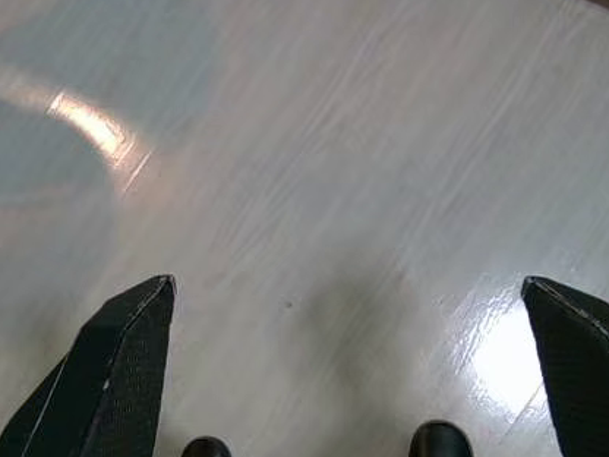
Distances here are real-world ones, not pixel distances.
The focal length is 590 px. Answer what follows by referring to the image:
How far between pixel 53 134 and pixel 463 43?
1.828 feet

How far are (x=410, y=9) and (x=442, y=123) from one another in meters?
0.153

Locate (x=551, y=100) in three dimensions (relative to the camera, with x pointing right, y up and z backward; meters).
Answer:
(0.275, 0.143, -0.659)

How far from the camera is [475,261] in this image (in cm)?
65.4

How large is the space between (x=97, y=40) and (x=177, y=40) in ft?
0.421

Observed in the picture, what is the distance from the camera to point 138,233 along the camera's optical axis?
2.479ft

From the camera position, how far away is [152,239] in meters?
0.749

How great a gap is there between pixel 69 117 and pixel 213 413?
44.4 centimetres

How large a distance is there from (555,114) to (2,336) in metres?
0.740

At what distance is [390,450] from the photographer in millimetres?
640

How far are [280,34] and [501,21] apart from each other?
0.270m

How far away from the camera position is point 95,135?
794 mm

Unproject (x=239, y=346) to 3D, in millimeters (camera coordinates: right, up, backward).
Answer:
(-77, -138, -700)

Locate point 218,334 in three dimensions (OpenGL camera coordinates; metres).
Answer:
(-0.102, -0.126, -0.709)

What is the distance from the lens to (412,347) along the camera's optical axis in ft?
2.146

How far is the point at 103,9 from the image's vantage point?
33.16 inches

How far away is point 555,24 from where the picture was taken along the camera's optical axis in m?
0.671

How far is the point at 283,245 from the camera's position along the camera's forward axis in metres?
0.710
